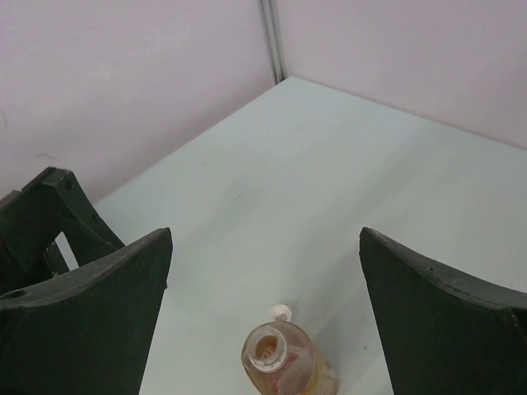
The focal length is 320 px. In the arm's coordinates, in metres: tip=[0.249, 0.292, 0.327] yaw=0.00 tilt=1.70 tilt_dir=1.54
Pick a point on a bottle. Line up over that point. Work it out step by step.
Bottle: at (282, 361)
Spot straight below the gripper: (305, 357)
Gap right in the picture ≈ -0.017 m
Gap up in the picture ≈ -0.005 m
Picture right, in the arm's axes = (cos(yaw), sin(yaw)) = (cos(0.00), sin(0.00)) = (1.000, 0.000)
Picture up, in the arm's axes = (-sin(yaw), cos(yaw)) = (0.000, 1.000)
Move = gap right × picture right + gap up × picture up = -0.017 × (1.000, 0.000) + (-0.005) × (0.000, 1.000) = (-0.017, -0.005) m
New position = tip + move = (0.249, 0.292) + (-0.017, -0.005) = (0.232, 0.287) m
Distance to move = √((-0.017)² + (-0.005)²) = 0.018 m
Already lined up (within 0.02 m)? 0.018 < 0.02, so yes
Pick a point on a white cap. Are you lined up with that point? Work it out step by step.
White cap: at (281, 313)
Spot straight below the gripper: (305, 357)
Gap right in the picture ≈ -0.044 m
Gap up in the picture ≈ 0.118 m
Picture right, in the arm's axes = (cos(yaw), sin(yaw)) = (cos(0.00), sin(0.00)) = (1.000, 0.000)
Picture up, in the arm's axes = (-sin(yaw), cos(yaw)) = (0.000, 1.000)
Move = gap right × picture right + gap up × picture up = -0.044 × (1.000, 0.000) + 0.118 × (0.000, 1.000) = (-0.044, 0.118) m
New position = tip + move = (0.249, 0.292) + (-0.044, 0.118) = (0.205, 0.410) m
Distance to move = √((-0.044)² + 0.118²) = 0.126 m
Lined up (within 0.02 m)? 0.126 ≥ 0.02, so no
